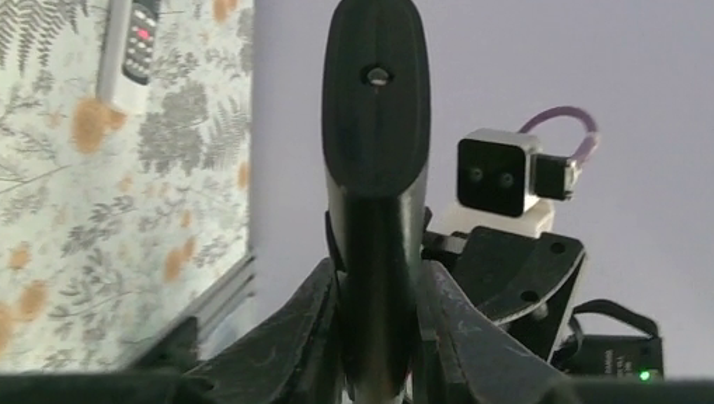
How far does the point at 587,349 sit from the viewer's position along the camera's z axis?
0.329m

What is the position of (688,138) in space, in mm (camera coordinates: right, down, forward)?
(441, -85, 772)

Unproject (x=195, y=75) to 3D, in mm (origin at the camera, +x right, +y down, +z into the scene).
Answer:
(-177, -140, 674)

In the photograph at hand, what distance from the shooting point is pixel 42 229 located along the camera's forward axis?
0.457m

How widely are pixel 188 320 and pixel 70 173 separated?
0.946 feet

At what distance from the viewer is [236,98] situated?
797mm

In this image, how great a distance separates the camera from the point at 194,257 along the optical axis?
0.730 m

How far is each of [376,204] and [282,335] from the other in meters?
0.030

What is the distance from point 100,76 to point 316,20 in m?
0.398

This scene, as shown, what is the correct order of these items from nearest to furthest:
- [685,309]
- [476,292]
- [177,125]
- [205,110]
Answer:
[476,292], [177,125], [205,110], [685,309]

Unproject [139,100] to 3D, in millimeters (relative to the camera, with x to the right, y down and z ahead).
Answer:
(-190, -90, 540)

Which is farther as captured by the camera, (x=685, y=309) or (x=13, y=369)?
(x=685, y=309)

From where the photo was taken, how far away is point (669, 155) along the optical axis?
782 mm

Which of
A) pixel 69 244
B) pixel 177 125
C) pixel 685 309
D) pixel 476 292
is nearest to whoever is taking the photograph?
pixel 476 292

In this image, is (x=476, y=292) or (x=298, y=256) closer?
(x=476, y=292)

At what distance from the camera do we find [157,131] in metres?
0.605

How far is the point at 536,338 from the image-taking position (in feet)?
0.866

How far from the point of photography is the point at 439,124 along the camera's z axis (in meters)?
0.838

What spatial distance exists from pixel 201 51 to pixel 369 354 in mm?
632

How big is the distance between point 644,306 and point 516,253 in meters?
0.662

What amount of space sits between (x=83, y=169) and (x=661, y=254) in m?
0.726

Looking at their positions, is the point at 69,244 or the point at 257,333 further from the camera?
the point at 69,244

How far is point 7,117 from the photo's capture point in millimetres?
409
